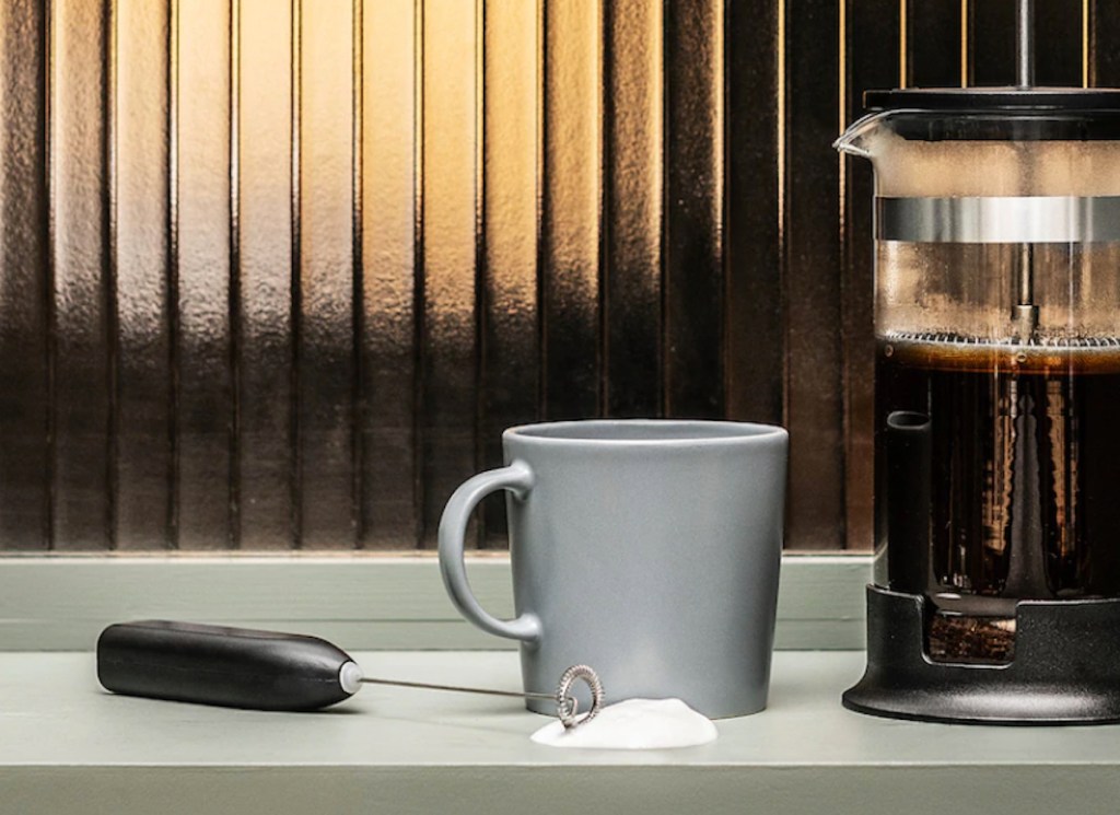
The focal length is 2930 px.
Q: Depth estimate for the spot at 196,105, please. Report lengths in meters.
A: Around 1.107 m.
Q: From the camera, how far is the spot at 451,131 (meters)?
A: Around 1.107 m.
Q: quick q: the milk frother under 0.7 m from the cam?
A: No.
Q: What distance is the gray ceramic mug from the camera at (meters)?
A: Around 0.965 m.
Q: how far away is the mug handle at 455,548 from the frother metal shaft at 558,697
Report lengths in meters.
A: Around 0.060 m.
